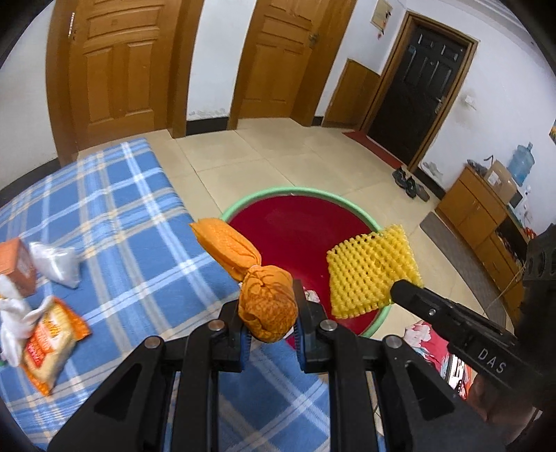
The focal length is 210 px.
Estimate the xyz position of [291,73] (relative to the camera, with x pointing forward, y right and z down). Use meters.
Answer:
(1.673, 0.154, -1.521)

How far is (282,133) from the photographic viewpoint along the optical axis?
1776 mm

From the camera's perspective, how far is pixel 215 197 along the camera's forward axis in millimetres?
1052

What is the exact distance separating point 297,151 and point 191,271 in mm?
1595

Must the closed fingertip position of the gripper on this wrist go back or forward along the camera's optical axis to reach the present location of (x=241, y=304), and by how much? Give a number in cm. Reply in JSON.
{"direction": "back", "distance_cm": 4.9}

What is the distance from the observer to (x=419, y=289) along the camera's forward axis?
0.123m

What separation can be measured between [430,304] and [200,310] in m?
0.172

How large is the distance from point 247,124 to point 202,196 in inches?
41.83

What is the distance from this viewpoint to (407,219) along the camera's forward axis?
1401 millimetres

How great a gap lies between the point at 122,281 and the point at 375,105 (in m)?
3.007

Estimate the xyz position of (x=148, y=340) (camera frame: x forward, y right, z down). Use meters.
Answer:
(0.064, -0.049, 0.042)

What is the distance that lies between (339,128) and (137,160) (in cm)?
261.5

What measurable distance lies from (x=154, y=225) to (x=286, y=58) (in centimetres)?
205.3

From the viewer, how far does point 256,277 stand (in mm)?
90

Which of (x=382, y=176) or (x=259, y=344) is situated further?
(x=382, y=176)

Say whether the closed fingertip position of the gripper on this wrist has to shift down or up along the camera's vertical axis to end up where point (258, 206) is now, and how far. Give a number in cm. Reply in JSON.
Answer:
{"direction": "up", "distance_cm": 6.9}

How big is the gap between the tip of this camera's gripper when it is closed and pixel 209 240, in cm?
5.4

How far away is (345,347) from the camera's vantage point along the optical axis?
2.55 inches

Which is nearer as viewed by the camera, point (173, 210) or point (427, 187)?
point (173, 210)

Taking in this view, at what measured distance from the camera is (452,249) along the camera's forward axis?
4.364ft

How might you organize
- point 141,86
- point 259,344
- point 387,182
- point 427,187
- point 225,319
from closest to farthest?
point 225,319
point 259,344
point 141,86
point 387,182
point 427,187

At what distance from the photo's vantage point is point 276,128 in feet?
5.985

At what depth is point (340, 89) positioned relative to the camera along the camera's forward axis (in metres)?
1.878

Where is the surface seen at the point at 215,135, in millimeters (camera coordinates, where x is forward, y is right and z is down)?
(1480, -459, -729)

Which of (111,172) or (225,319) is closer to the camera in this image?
(225,319)

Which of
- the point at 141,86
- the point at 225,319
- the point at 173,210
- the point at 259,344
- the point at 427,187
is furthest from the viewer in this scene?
the point at 427,187

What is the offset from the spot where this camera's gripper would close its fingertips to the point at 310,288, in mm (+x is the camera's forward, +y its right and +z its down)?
(330, 78, 95)
